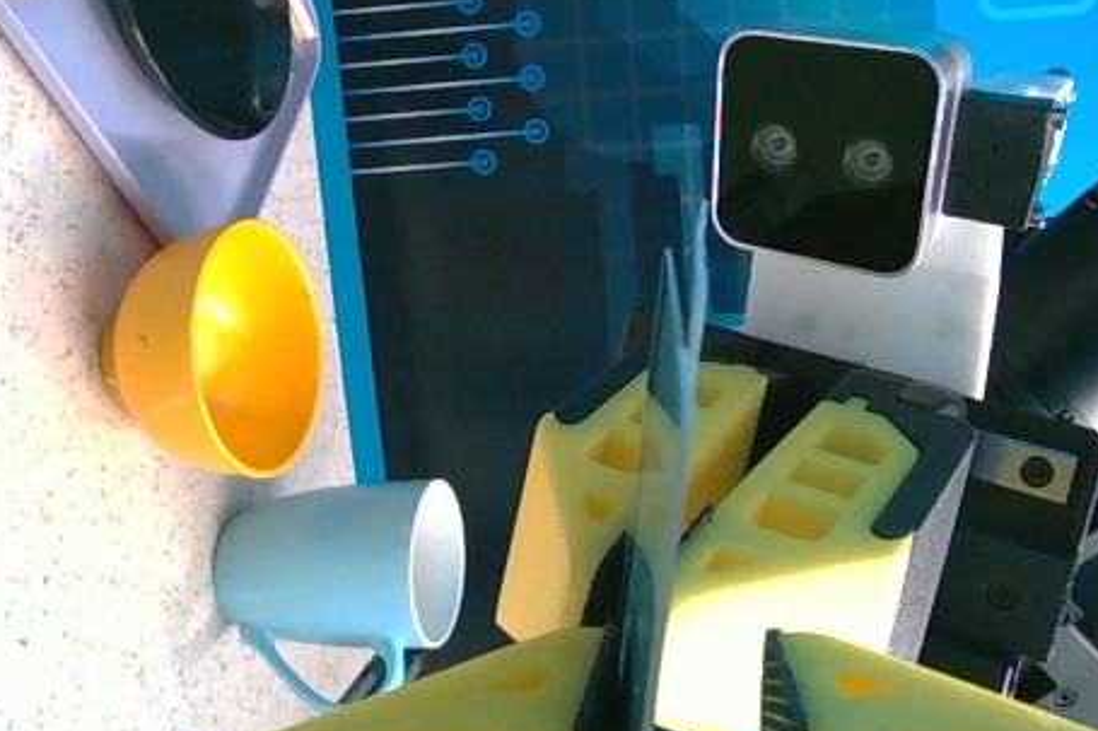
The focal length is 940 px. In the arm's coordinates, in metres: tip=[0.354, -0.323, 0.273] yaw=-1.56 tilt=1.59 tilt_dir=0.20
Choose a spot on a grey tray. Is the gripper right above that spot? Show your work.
Grey tray: at (54, 22)
Going straight down, the gripper lands: left of the image
Offset right in the image ≈ -0.098 m (measured parallel to the ground, though from here the point appears right of the landing spot)
Offset up in the image ≈ 0.295 m
Image right, in the arm's axes = (cos(yaw), sin(yaw)) = (cos(-1.56), sin(-1.56)) = (0.011, -1.000)
Image up, in the arm's axes = (-sin(yaw), cos(yaw)) = (1.000, 0.011)
Move = offset right * image right + offset up * image up = -0.098 * (0.011, -1.000) + 0.295 * (1.000, 0.011) = (0.294, 0.101) m
Target = tip + move = (0.354, -0.323) + (0.294, 0.101) = (0.648, -0.222) m
Distance to move = sqrt(0.294^2 + 0.101^2) = 0.311 m
Lined up (within 0.02 m)? 0.311 >= 0.02, so no
